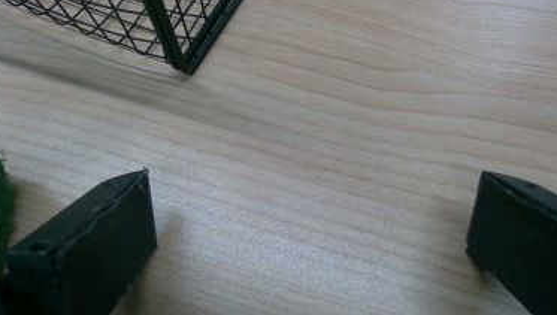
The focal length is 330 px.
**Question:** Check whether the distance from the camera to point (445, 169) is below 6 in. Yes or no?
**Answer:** yes

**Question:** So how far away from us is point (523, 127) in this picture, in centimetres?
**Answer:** Around 11.2 cm.

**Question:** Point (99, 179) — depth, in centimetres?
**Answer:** Maybe 10.6 cm.

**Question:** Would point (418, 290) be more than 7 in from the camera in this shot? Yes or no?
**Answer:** no

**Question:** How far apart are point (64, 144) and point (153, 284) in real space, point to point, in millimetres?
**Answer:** About 60 mm, straight-line.

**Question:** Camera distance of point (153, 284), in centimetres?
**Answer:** About 9.1 cm from the camera.

